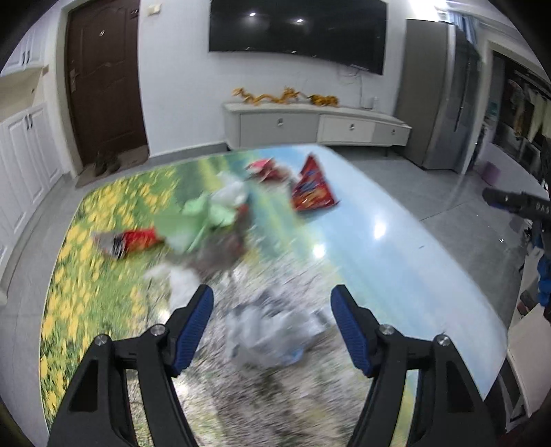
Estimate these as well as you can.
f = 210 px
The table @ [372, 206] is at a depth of 31.5 cm.
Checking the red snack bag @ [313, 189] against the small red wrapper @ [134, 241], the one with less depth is the small red wrapper.
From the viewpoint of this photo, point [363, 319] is 7.8 cm away.
